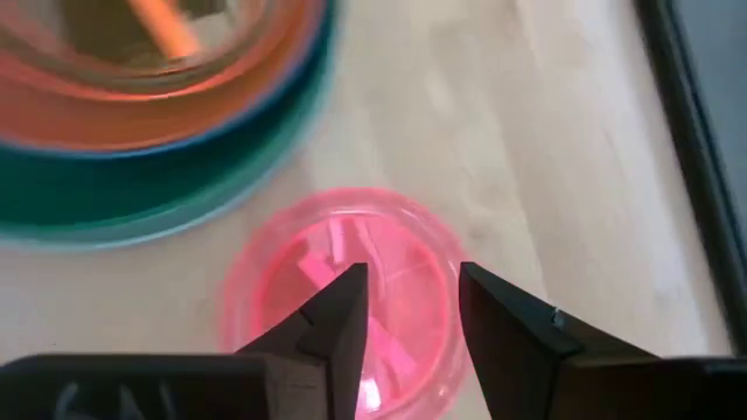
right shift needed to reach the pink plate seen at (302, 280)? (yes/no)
no
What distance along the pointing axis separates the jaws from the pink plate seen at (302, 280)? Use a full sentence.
Along where the gripper points, the separation between its tips and the pink plate seen at (302, 280) is 4.2 inches.
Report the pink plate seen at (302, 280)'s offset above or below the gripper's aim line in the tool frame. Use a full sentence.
For the arm to point straight at the pink plate seen at (302, 280), its up/down shift in gripper coordinates is 2.5 inches down.
